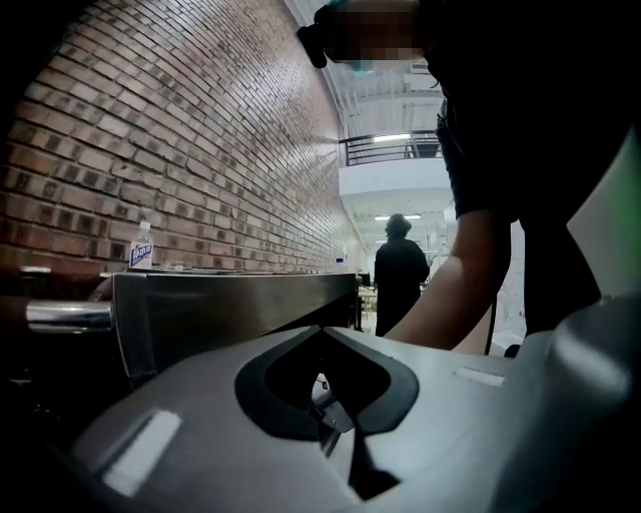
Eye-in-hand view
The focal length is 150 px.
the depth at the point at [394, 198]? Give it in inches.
around 106 inches
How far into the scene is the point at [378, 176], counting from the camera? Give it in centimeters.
around 246 centimeters
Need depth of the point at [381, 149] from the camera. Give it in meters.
around 2.74 meters
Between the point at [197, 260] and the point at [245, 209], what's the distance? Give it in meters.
around 0.36 meters
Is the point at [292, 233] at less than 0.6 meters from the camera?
no
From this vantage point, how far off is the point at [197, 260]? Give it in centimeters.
around 49 centimeters
